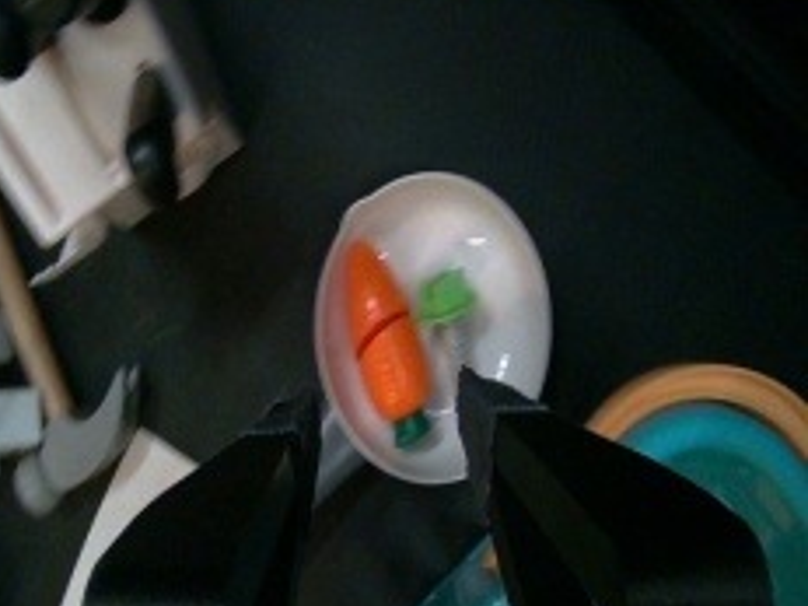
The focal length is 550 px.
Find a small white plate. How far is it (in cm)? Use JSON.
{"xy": [431, 222], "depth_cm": 28.7}
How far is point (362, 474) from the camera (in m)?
0.296
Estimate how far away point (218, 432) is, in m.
0.301
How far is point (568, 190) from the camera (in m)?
0.293
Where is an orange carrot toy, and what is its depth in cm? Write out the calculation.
Position in the image: (386, 345)
Opposite edges: (355, 353), (415, 333)
Span in the image = √((415 − 355)² + (353 − 333)²) = 63 px
Real span ≈ 3.1 cm
Depth = focal length × real span / span in the image = 550 × 3.1 / 63 = 27.1 cm
